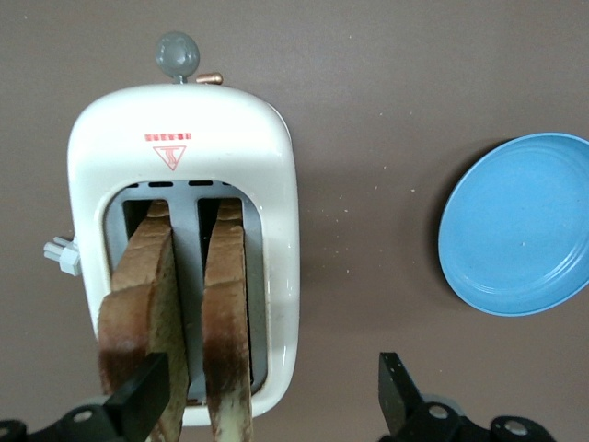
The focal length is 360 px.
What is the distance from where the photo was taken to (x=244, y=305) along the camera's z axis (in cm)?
15.6

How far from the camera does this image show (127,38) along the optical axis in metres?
0.316

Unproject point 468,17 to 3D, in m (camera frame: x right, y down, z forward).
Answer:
(0.160, -0.194, 0.330)

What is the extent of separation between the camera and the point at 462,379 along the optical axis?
44.6cm

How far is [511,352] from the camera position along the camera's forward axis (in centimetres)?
43.9

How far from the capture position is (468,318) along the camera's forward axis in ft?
1.382

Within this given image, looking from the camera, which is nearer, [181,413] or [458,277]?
[181,413]

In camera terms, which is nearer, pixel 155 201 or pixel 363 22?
pixel 155 201

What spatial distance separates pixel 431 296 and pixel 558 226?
0.155 meters

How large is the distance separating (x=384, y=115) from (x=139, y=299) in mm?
286

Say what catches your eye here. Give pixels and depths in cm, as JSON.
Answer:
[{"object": "blue plate", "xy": [515, 226], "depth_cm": 38.5}, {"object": "toaster", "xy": [183, 139], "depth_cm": 18.7}]

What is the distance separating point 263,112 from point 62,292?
1.060 ft

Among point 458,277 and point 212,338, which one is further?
point 458,277

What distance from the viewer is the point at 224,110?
188mm

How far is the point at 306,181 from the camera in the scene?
0.363 metres

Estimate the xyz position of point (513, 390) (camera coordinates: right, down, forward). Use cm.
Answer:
(28.0, 21.4, 45.6)

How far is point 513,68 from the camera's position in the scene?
0.345 metres

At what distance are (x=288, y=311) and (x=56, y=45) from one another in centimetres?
31.1
